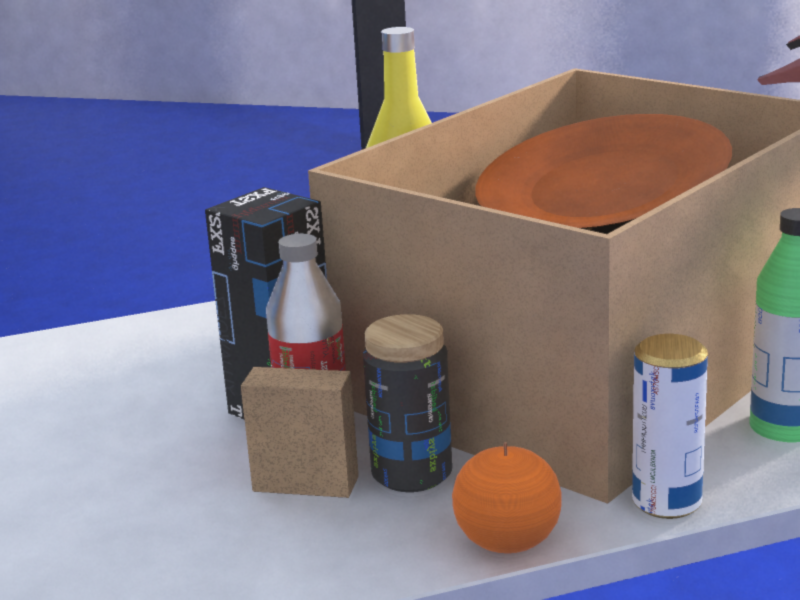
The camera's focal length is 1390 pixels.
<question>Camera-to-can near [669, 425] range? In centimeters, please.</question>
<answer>About 101.6 cm.</answer>
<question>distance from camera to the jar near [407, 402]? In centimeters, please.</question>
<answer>Estimated at 106.8 cm.</answer>
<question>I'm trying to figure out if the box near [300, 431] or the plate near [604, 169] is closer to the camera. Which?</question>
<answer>The box is the nearer one.</answer>
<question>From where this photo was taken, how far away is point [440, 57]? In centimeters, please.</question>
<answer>459.4 cm, roughly.</answer>
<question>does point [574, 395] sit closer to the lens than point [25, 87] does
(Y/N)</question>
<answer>Y.</answer>
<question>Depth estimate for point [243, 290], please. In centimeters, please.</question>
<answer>Somewhere near 117.3 cm.</answer>
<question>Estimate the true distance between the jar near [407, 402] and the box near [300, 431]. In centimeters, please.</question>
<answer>Approximately 8.9 cm.</answer>
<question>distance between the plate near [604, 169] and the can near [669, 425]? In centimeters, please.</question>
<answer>I get 35.1 cm.</answer>
